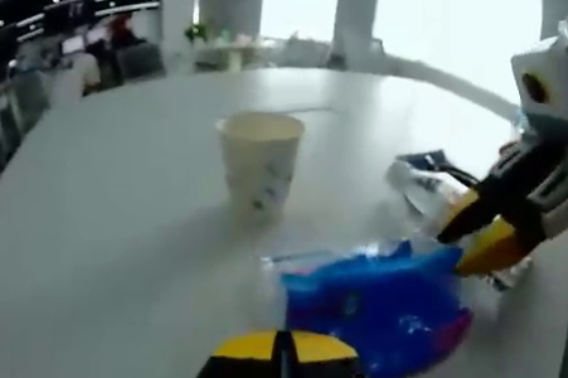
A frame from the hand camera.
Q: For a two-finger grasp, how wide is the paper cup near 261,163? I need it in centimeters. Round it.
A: 5
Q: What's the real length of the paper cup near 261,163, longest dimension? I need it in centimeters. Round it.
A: 10
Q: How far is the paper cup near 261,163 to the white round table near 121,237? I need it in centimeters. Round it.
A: 14
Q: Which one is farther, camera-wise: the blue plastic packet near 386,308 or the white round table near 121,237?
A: white round table
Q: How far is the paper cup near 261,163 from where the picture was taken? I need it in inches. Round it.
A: 8
